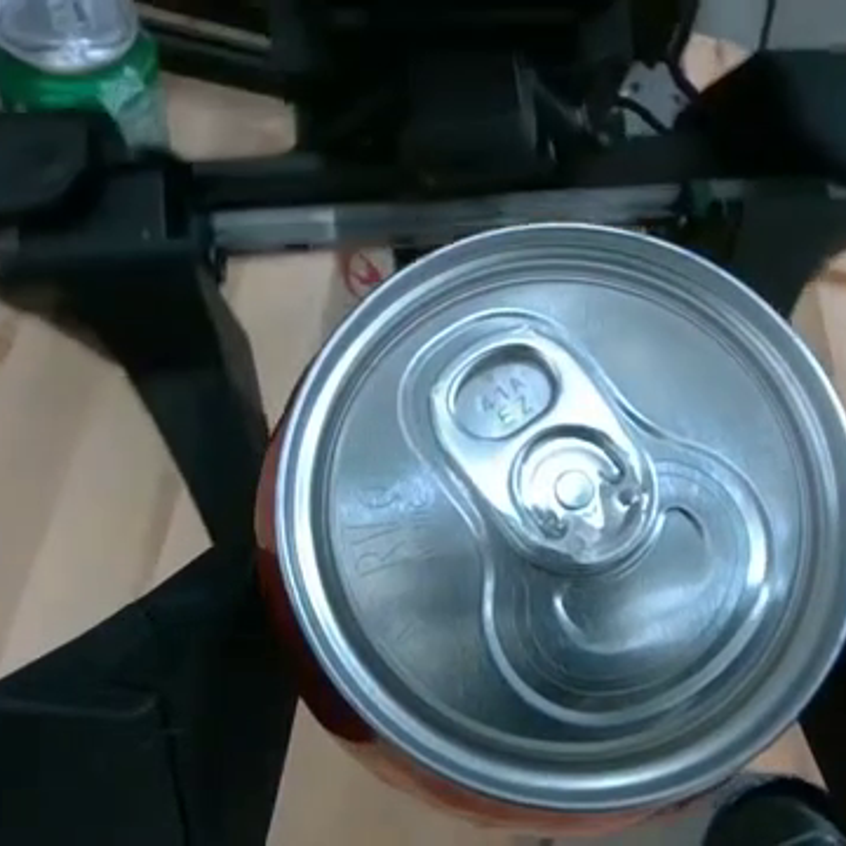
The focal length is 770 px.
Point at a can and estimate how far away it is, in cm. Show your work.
Pixel: (562, 513)
Endpoints: (428, 797), (698, 257)
Apparent size = √((698 − 428)² + (797 − 257)²) = 604 px
Physical size ≈ 5.7 cm
Depth = focal length × physical size / apparent size = 770 × 5.7 / 604 = 7.3 cm
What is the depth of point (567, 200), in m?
0.143
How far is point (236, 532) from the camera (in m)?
0.143
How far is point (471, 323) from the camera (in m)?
0.072
